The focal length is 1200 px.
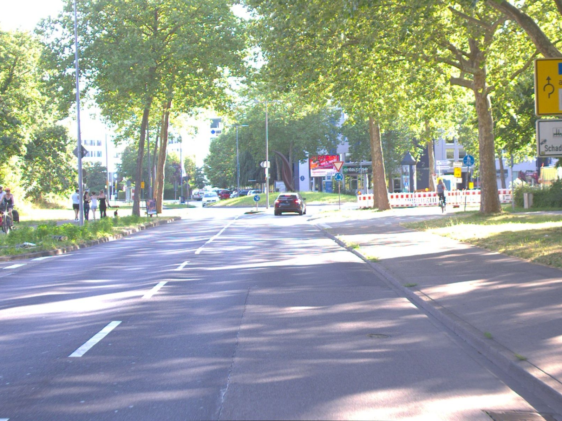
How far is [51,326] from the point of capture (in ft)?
44.3

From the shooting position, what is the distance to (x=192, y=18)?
201ft

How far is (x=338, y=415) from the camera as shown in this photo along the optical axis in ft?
26.8

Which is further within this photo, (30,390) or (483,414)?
(30,390)

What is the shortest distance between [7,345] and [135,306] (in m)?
4.03

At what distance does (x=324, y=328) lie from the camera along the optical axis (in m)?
13.2

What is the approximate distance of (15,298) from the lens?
17.6 metres

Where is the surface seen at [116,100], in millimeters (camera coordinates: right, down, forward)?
(-8669, -5752, 63461)

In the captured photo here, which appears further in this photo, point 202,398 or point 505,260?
point 505,260

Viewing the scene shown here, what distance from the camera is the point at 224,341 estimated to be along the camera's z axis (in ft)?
39.1

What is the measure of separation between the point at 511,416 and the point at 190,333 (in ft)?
16.3

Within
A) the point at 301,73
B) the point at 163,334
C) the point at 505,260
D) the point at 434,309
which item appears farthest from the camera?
the point at 301,73

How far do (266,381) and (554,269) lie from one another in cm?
1261

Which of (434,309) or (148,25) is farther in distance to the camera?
(148,25)

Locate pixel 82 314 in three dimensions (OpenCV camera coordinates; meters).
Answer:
(-2.49, 1.29, 15.03)

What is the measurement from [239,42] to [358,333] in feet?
167

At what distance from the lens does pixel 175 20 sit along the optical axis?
67.9 meters

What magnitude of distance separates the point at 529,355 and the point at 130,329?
14.3ft

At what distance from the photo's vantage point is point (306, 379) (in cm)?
964

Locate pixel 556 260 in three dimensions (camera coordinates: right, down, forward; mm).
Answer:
(5109, 929, 22345)

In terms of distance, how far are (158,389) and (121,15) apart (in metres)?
55.2

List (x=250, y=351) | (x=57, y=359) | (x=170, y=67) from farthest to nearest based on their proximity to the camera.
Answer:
(x=170, y=67) → (x=250, y=351) → (x=57, y=359)

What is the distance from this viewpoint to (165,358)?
10.8m
